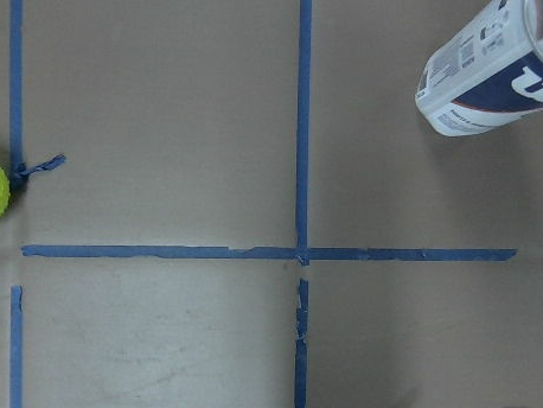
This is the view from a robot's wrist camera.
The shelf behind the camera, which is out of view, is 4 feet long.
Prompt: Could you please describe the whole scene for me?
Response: A plain greyish surface is marked with strips of blue tape that form a rough grid. A white container with a dark blue label is in the upper right corner. At the left edge, part of a yellow-green object can be seen next to a dark blue knotted piece.

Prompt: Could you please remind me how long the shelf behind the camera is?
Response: It is 4 feet long.

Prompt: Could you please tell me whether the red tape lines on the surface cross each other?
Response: The tape lines on the surface are actually blue, not red, and they meet near the middle.

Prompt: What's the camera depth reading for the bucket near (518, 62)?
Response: Roughly 0.295 m.

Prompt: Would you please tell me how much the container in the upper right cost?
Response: Sorry, the photo can't tell me that.

